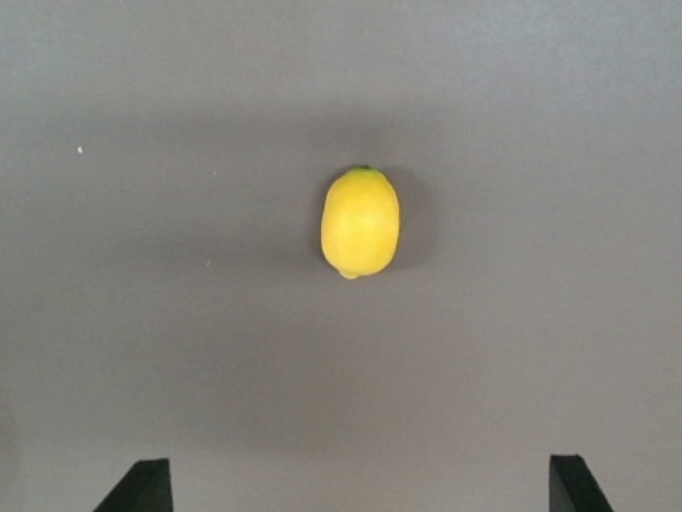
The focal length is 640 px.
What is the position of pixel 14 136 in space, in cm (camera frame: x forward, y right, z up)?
(57.2, -27.9, 10.3)

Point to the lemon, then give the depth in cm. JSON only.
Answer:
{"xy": [360, 222], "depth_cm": 48.7}

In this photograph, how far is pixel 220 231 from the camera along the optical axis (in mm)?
569

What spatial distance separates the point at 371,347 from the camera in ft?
1.90

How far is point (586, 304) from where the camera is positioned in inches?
21.10

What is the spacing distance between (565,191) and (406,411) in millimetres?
246

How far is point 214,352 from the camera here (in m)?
0.60

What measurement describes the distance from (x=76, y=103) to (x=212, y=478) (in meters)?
0.37

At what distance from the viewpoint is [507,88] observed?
495mm

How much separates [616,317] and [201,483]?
1.394 ft

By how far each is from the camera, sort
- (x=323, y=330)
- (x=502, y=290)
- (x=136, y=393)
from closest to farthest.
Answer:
(x=502, y=290), (x=323, y=330), (x=136, y=393)

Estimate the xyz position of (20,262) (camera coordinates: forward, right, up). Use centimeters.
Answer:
(60.7, -28.8, -0.5)

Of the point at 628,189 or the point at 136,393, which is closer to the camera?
the point at 628,189

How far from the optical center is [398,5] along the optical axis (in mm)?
490

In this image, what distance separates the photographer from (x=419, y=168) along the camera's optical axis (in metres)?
0.53

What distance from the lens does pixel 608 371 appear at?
550 millimetres

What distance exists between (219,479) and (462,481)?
9.30 inches

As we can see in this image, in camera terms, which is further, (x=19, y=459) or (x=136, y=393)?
(x=19, y=459)
